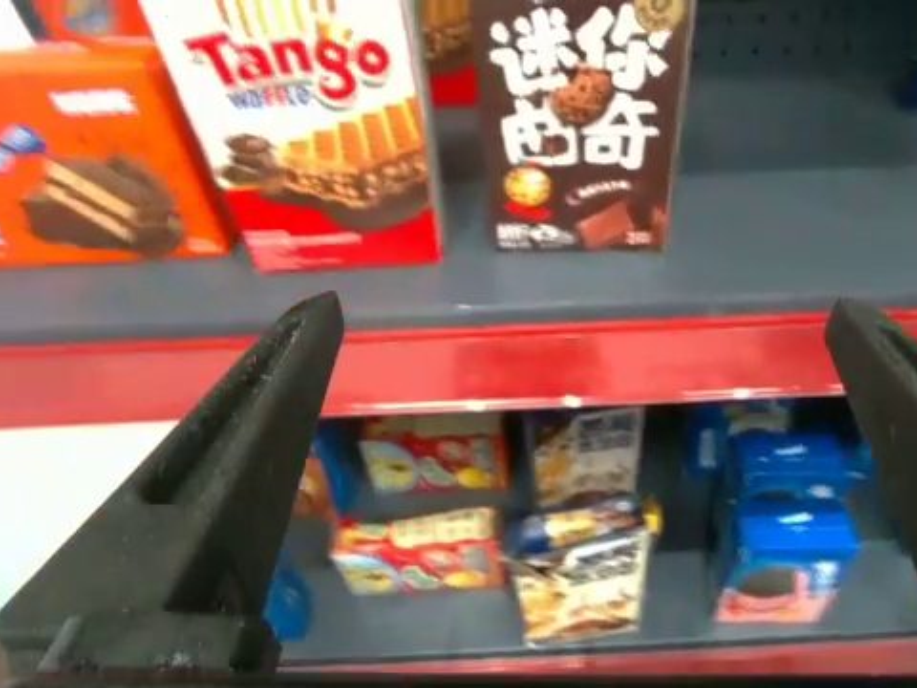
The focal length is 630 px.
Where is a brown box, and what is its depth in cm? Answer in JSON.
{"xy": [579, 58], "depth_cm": 26.1}
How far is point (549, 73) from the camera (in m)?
0.264
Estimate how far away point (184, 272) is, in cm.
32.0
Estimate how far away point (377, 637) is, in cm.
58.2
